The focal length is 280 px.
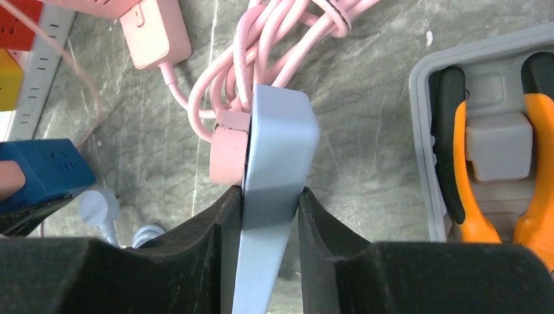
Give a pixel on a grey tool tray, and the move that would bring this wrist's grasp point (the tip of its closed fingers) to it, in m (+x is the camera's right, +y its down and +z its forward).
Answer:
[424,131], offset (0.082, -0.032, 0.001)

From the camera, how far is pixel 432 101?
150 mm

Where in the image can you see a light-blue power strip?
[277, 144]

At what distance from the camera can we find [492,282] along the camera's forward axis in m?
0.031

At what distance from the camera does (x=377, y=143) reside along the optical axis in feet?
0.610

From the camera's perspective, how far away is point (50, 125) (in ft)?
1.147

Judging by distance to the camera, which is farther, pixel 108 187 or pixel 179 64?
pixel 108 187

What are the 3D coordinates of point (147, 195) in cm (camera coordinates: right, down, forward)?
(-14.1, 4.2, 29.5)

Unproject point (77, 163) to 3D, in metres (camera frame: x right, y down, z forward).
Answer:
(-0.225, 0.008, 0.308)

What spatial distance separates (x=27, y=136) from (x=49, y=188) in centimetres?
15.7

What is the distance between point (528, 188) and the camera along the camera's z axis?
14.9cm

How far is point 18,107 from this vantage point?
324 mm

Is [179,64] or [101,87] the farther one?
[101,87]

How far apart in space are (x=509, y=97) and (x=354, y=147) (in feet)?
0.286

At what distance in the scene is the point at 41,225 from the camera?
40.4 cm

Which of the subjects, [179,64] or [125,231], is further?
[125,231]

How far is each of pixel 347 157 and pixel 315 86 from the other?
5.4cm

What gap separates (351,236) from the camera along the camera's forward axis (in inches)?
3.36
